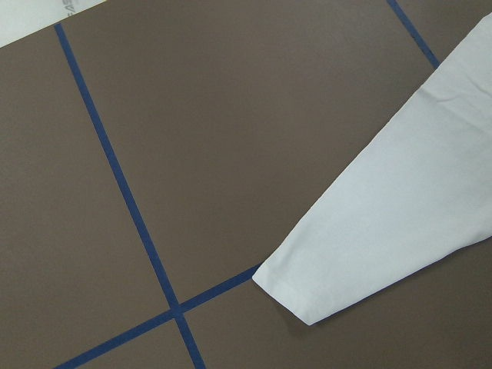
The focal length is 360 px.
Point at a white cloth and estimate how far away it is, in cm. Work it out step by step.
Pixel: (410, 203)
Opposite edges: (369, 144), (475, 241)
Span in pixels = sqrt((475 - 369)**2 + (241 - 144)**2) = 144 px
Real span ~ 15.4 cm
Distance = focal length * real span / span in pixels = 360 * 15.4 / 144 = 38.5 cm
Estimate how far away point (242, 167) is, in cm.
41.4
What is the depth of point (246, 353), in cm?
36.7
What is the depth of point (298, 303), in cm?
37.2
